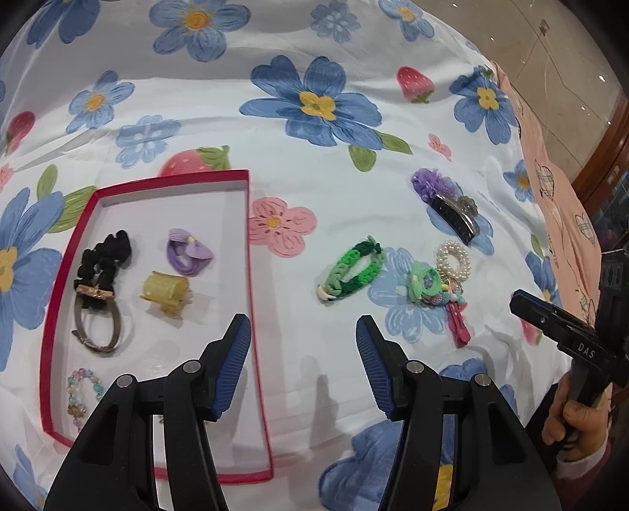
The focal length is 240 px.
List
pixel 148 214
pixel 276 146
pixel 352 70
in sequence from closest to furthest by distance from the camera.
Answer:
pixel 148 214, pixel 276 146, pixel 352 70

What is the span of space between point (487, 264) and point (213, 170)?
41.7 centimetres

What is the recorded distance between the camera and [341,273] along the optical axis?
0.224 metres

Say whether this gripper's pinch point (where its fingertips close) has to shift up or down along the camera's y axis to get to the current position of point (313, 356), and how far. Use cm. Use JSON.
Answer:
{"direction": "down", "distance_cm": 4.5}

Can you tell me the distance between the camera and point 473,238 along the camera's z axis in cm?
32.2

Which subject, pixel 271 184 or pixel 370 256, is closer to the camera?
pixel 370 256

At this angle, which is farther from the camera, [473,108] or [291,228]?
[473,108]

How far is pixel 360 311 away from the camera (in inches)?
8.67

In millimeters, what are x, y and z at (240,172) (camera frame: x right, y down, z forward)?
(-71, -98, 256)

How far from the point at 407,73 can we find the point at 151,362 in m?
0.712

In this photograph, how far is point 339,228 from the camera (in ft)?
0.881

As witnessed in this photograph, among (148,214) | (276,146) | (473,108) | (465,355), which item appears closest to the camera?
(465,355)

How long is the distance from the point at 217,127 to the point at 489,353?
480mm

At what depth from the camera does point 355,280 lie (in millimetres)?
227

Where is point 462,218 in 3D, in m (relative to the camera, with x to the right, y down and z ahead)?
(0.240, -0.060, 0.305)

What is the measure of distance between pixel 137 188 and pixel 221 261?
154 mm

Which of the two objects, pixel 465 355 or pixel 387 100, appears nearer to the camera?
pixel 465 355

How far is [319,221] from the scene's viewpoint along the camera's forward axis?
0.268m

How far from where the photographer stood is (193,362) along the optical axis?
7.8cm

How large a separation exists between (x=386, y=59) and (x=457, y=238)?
446 mm

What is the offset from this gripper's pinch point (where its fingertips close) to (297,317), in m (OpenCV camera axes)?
(-0.005, 0.016, 0.075)

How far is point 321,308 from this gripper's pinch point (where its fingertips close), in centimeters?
8.6

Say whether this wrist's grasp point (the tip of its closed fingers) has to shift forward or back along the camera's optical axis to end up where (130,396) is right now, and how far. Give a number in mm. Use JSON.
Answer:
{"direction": "back", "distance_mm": 75}

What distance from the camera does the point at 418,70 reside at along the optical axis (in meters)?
0.421

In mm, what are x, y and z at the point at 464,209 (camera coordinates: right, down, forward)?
(249, -76, 311)

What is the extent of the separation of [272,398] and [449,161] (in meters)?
0.580

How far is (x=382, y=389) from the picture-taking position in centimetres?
7.2
